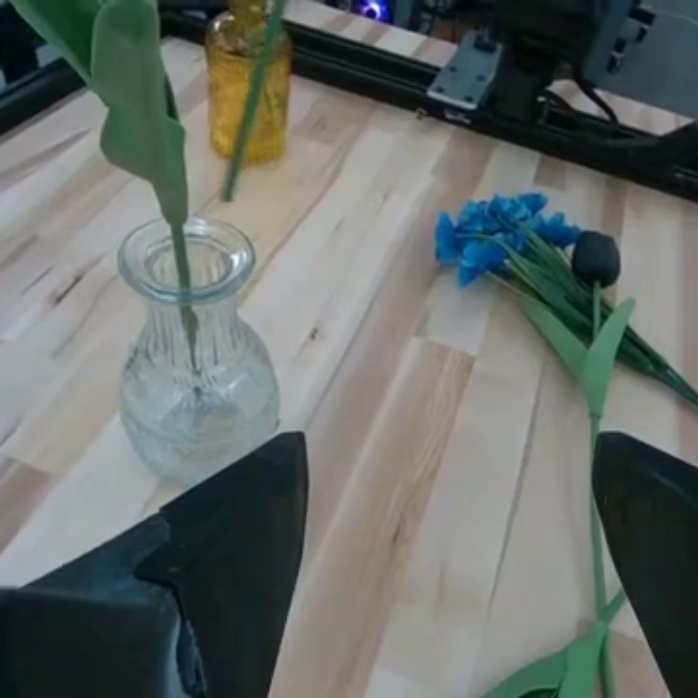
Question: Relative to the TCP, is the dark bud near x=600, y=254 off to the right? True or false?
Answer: True.

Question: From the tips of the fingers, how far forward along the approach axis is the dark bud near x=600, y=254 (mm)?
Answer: 353 mm.

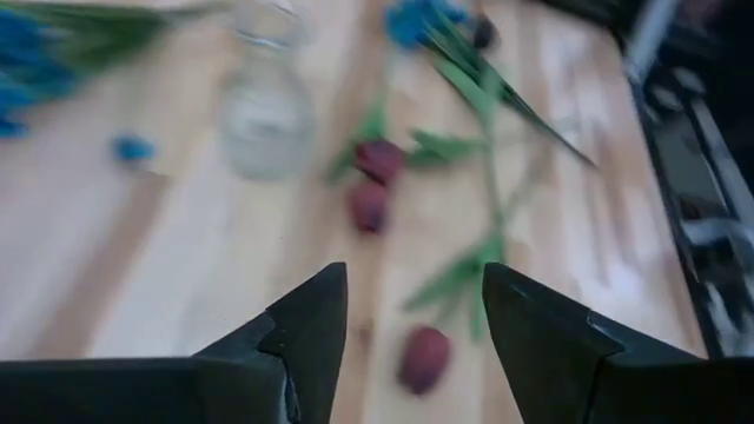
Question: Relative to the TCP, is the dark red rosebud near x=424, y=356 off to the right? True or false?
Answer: True.

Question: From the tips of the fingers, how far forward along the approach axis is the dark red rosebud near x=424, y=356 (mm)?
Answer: 120 mm.

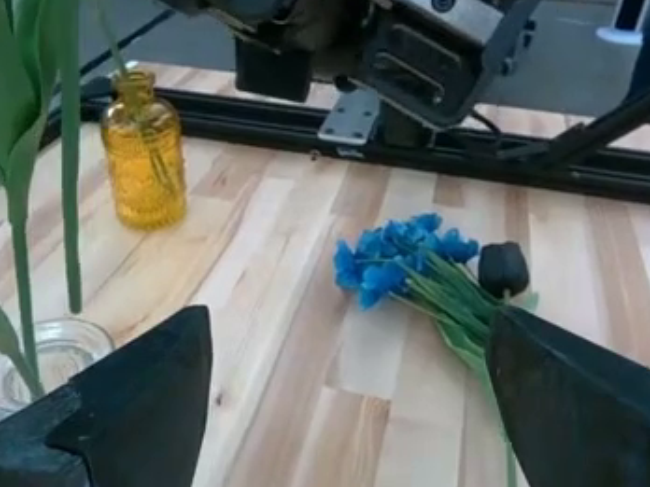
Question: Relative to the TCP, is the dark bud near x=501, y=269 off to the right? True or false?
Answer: True.

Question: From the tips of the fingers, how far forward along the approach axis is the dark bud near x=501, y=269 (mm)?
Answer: 295 mm.

